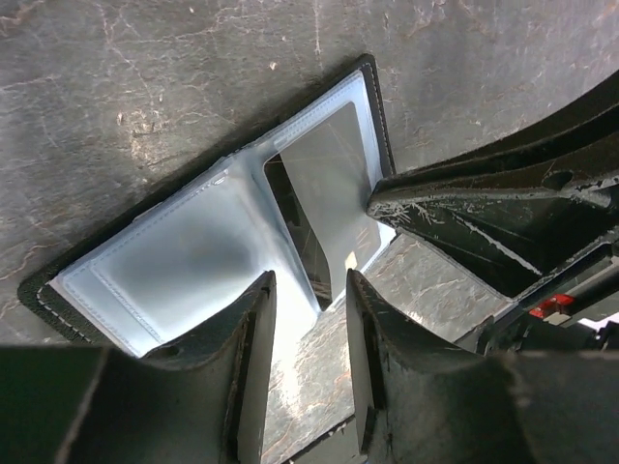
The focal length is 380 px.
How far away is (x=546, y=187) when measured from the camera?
5.21 inches

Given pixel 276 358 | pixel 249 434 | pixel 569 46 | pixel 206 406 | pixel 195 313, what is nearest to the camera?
pixel 206 406

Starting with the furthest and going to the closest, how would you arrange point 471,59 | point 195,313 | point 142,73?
point 471,59
point 195,313
point 142,73

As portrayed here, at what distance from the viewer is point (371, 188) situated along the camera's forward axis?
0.611ft

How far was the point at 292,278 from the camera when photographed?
16.9 centimetres

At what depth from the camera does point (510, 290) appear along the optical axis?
17.0 cm

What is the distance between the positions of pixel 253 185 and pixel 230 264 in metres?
0.032

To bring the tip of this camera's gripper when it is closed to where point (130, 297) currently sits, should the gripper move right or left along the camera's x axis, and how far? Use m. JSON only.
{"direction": "left", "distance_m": 0.061}

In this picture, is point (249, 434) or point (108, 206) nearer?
point (249, 434)

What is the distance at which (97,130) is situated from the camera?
4.45 inches

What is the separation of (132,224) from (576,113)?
166mm

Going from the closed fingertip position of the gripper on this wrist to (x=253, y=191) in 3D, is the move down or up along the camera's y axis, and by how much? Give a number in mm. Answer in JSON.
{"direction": "up", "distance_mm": 35}

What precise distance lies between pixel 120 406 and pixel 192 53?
0.118 m

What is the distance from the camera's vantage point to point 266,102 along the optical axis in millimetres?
146

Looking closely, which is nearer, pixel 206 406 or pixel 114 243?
pixel 206 406

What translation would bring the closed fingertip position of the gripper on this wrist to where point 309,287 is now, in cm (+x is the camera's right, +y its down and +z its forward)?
(-0.1, 0.6, 2.8)

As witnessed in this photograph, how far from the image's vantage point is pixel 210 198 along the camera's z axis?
13.4 cm

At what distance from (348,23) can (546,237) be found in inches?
4.81

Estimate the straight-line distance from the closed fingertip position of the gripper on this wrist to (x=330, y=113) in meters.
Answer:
0.069

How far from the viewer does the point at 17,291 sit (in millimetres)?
112

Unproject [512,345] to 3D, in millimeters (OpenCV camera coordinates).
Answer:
(209, 119, 399)

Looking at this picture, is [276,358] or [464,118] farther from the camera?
[464,118]

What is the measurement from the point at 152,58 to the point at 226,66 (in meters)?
0.025

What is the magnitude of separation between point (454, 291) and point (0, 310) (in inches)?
11.02

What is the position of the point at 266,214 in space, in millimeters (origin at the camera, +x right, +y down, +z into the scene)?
(-19, -7, 150)

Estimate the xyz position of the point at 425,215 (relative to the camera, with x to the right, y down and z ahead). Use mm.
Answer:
(50, -8, 172)

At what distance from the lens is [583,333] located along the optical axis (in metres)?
0.373
